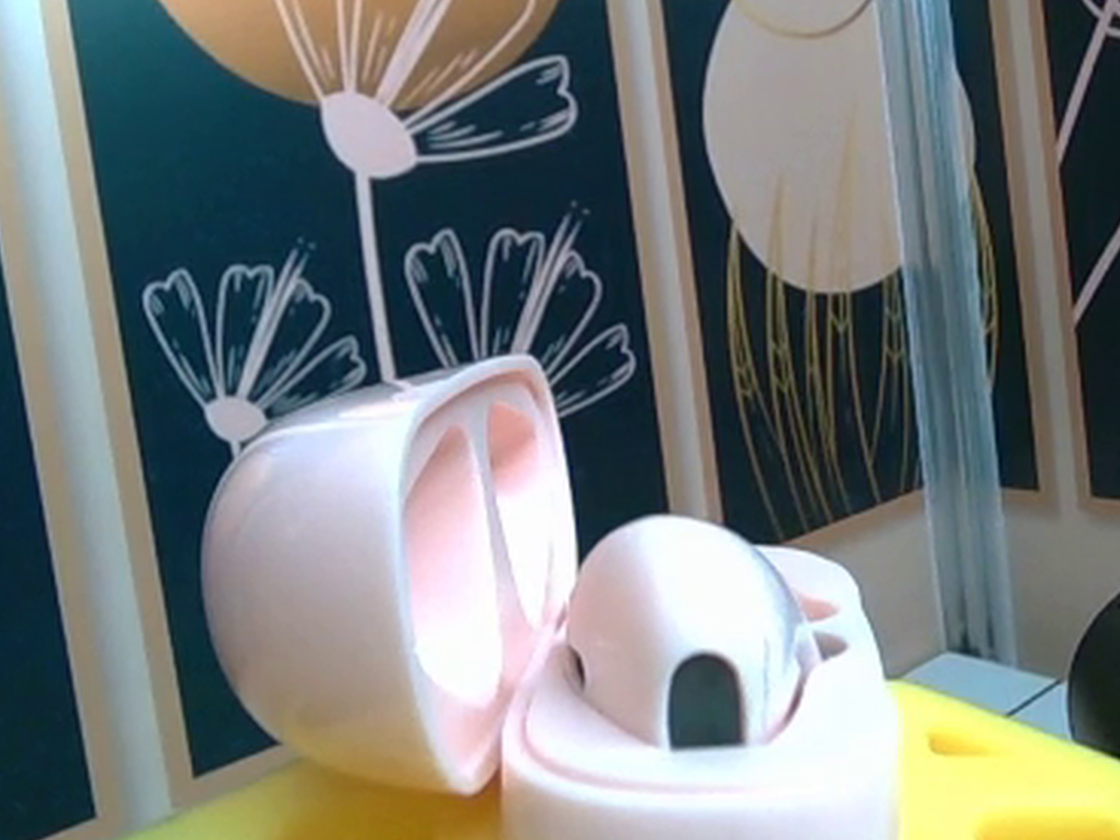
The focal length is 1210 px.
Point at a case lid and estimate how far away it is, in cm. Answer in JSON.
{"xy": [388, 540], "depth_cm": 5.9}
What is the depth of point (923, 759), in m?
0.07
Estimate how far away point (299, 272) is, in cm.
60.7
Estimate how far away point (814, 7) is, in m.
0.86
